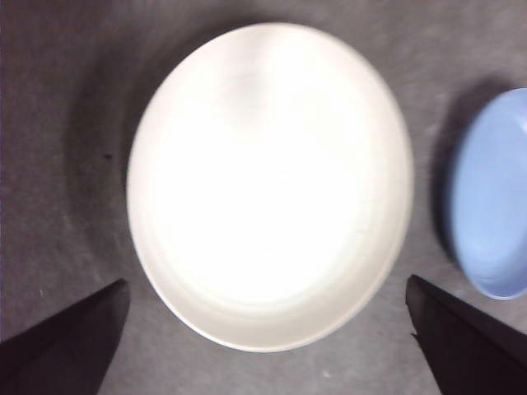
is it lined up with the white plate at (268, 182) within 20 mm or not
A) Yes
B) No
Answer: A
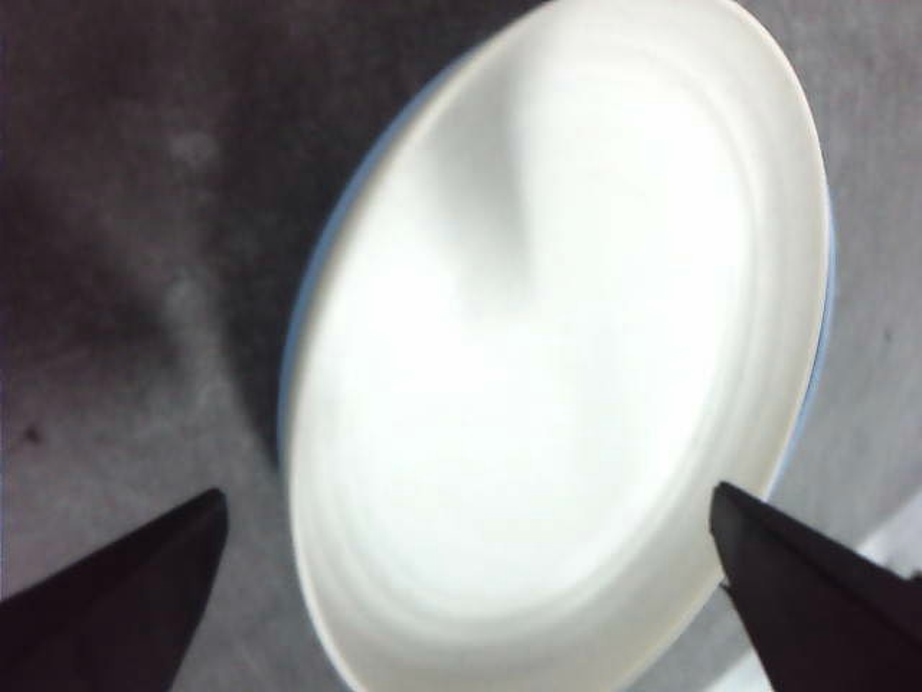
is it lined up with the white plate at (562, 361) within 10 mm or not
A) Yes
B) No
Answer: B
